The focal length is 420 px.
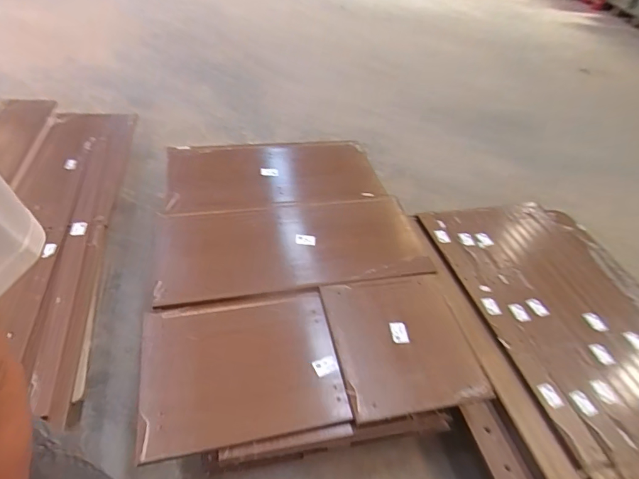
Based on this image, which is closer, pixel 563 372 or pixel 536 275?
pixel 563 372

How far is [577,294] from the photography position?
1.511 metres

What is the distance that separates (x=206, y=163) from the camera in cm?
158.1

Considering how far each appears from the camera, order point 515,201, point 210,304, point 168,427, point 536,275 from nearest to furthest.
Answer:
point 168,427, point 210,304, point 536,275, point 515,201

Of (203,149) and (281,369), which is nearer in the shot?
(281,369)

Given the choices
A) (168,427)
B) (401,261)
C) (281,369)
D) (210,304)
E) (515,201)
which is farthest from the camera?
(515,201)

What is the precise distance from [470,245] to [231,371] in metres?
0.987

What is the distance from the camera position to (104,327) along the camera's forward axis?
1357mm

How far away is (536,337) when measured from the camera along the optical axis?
1.295m

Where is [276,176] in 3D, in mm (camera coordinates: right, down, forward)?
(-162, -241, 1594)

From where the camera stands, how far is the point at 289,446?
0.965m

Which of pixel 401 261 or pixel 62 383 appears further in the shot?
pixel 401 261

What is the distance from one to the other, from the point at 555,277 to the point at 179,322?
134.4cm

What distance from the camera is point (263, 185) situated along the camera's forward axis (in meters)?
1.560

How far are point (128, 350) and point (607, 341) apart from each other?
4.881 ft

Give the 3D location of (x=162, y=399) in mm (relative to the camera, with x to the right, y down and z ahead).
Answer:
(-363, 370, 973)

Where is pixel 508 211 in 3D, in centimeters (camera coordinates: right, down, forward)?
(78.2, -11.7, 173.8)

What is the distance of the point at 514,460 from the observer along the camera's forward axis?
42.23 inches

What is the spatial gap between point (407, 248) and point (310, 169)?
0.494 meters

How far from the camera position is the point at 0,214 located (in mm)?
226

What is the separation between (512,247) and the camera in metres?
1.713

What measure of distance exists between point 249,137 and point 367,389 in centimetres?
155.2

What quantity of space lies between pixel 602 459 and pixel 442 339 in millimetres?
479
